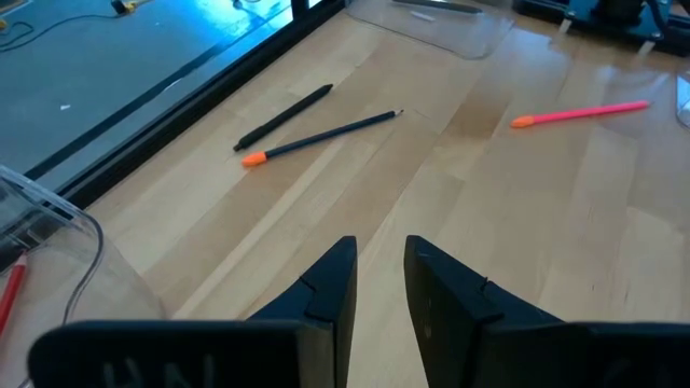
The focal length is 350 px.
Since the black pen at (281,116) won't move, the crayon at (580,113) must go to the left in the image to meet it.
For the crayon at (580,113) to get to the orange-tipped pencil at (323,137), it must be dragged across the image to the left.
